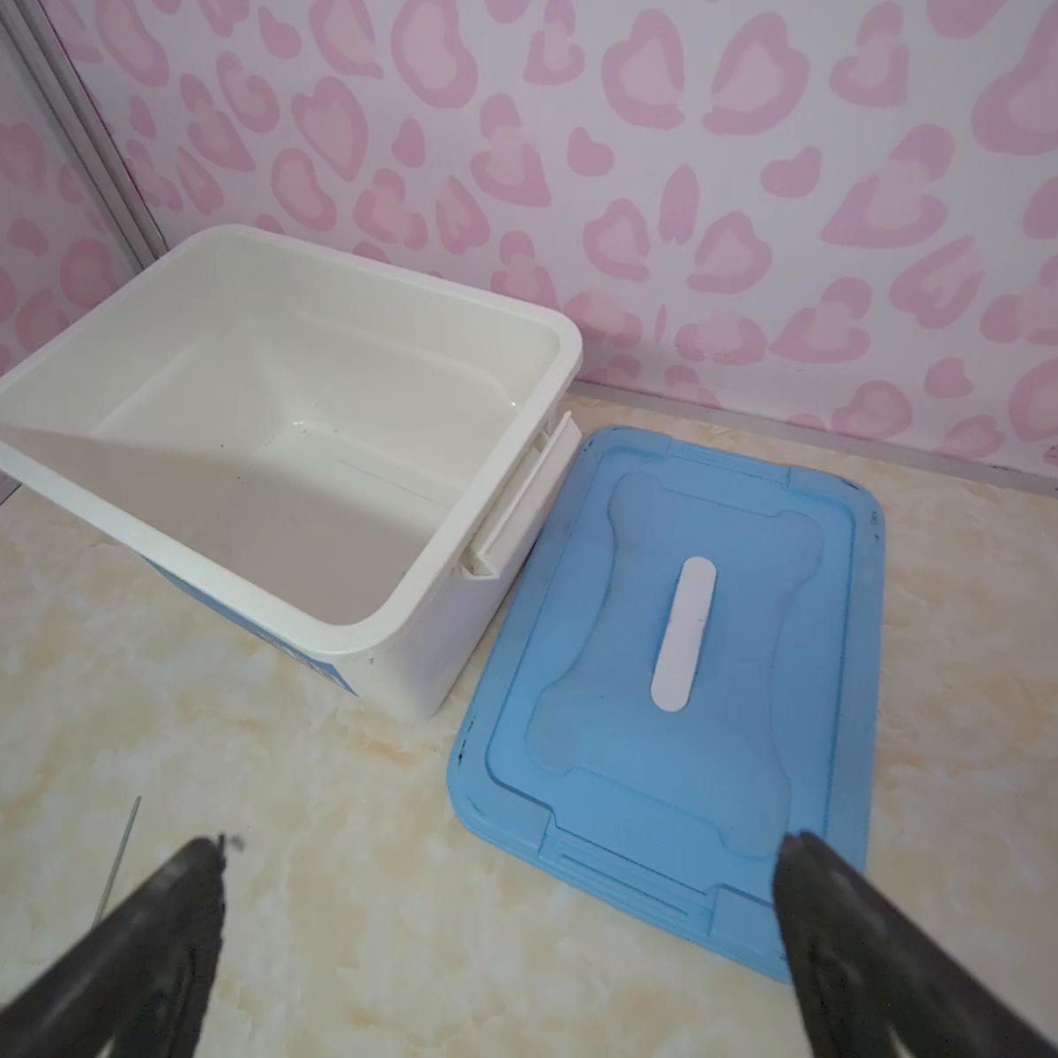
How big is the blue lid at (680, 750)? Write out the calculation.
True size ≈ 32.8 cm
Edges: (618, 907), (792, 468)
Size in the image = √((792 - 618)² + (907 - 468)²) = 472 px
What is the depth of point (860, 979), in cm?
7.2
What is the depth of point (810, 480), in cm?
46.6
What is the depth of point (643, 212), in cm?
46.6
